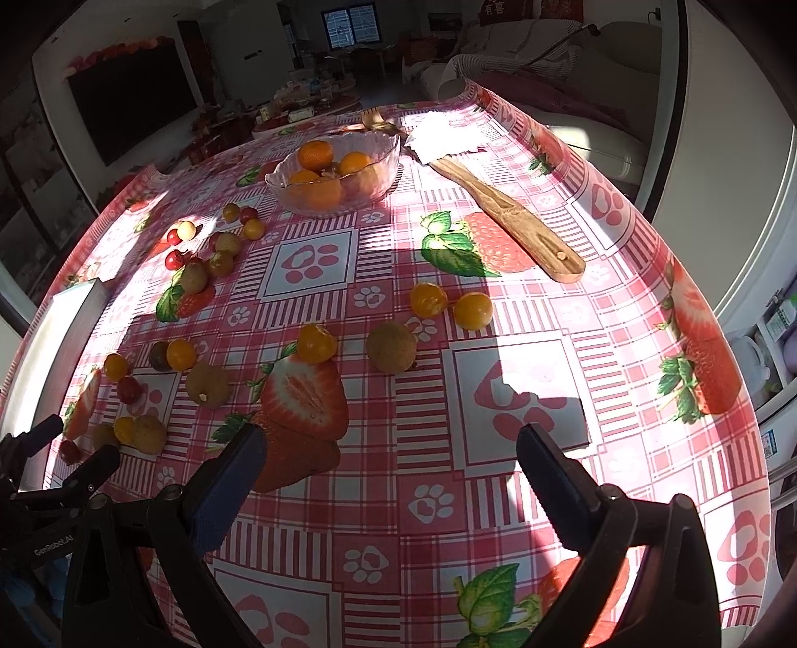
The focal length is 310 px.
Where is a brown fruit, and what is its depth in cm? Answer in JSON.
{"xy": [391, 347], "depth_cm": 14.5}
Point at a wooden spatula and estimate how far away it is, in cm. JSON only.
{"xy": [560, 261], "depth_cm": 17.3}
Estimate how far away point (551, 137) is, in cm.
21.1
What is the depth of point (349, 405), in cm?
15.0
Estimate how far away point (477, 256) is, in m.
0.197
